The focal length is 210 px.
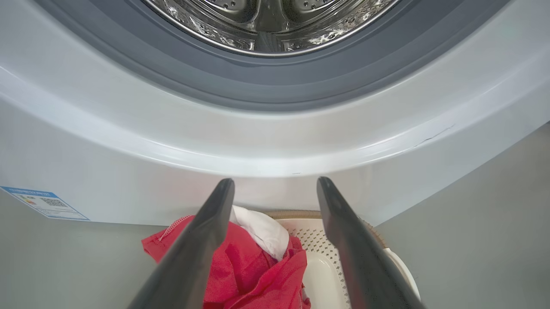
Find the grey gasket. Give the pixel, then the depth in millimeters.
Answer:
[275,92], 169 millimeters

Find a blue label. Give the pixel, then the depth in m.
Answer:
[45, 204], 0.291 m

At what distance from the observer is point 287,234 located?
283 mm

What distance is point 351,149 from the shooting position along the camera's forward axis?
22.2cm

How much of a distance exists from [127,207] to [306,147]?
0.892ft

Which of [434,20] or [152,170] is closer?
[434,20]

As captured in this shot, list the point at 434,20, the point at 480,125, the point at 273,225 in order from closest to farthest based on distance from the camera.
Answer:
the point at 434,20, the point at 480,125, the point at 273,225

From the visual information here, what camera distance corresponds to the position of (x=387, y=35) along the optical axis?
0.16m

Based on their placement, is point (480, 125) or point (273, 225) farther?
point (273, 225)

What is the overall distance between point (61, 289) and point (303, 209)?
1.271 feet

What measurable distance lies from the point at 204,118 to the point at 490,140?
0.28 meters

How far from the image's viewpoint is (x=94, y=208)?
30.0cm

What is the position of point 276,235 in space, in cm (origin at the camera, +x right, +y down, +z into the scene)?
(0.1, 11.3, 26.9)

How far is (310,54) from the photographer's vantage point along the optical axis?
192 millimetres

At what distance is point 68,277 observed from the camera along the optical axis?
299mm

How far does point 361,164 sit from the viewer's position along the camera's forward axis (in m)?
0.22

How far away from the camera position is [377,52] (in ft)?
0.51

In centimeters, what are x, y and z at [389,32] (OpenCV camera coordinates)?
(8.7, -8.8, 15.6)

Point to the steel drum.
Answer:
[266,21]

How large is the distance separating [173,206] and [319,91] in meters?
0.26
